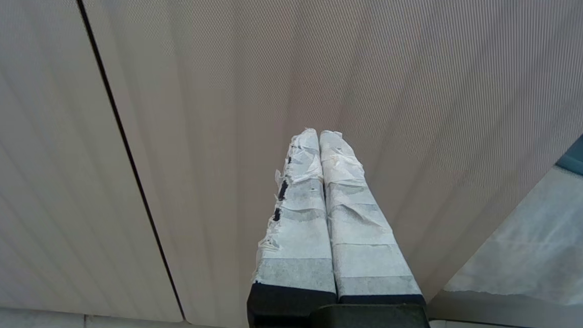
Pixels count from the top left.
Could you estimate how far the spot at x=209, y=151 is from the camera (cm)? ~31.9 centimeters
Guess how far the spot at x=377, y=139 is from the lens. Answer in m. ~0.303 meters
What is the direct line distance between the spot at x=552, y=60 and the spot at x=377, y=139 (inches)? ~5.6 inches
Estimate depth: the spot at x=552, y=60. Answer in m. ~0.247 meters
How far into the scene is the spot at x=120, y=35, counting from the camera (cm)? ~24.6 centimeters
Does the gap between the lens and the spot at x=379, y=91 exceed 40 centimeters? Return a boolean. false
